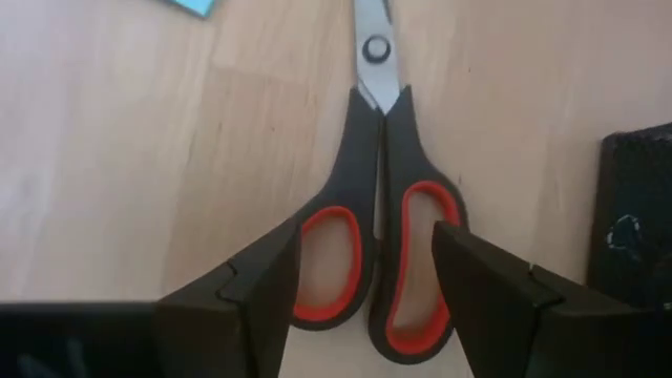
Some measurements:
what's the real distance the spot at column 111, row 162 to the spot at column 54, row 269
A. 4.5 centimeters B. 2.2 centimeters C. 9.3 centimeters D. 1.1 centimeters
=> A
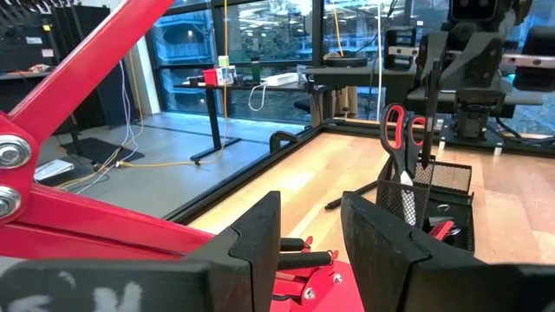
what's the real distance the spot at column 318, row 232 to the spot at column 223, row 173
A. 142.9 centimeters B. 224.8 centimeters
=> B
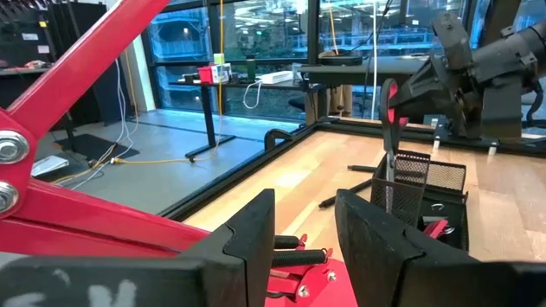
what's the real distance the spot at column 212, row 19 to the spot at column 414, row 237
A. 411.1 centimeters B. 285.7 centimeters C. 198.6 centimeters D. 138.1 centimeters
=> A
